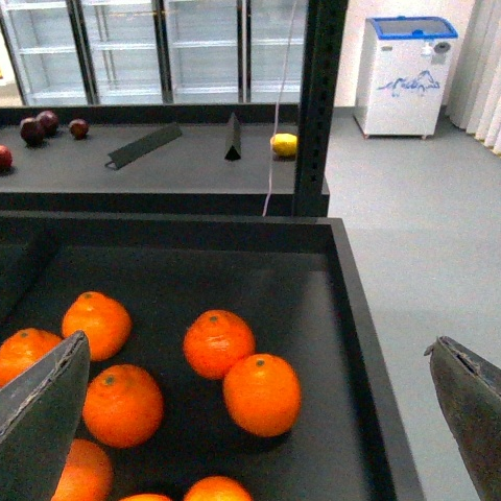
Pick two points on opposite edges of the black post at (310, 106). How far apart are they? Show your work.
True size ≈ 5.7 cm
Edges: (299, 105), (332, 109)
Size in pixels = sqrt((332 - 299)^2 + (109 - 105)^2) = 33 px
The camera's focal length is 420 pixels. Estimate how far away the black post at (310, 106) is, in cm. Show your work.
Distance from the camera = focal length * true size / size in pixels = 420 * 5.7 / 33 = 72.5 cm
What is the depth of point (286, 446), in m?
0.50
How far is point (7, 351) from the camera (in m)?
0.53
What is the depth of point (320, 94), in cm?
69.8
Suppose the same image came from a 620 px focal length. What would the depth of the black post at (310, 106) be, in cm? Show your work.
Distance from the camera = focal length * true size / size in pixels = 620 * 5.7 / 33 = 107.1 cm
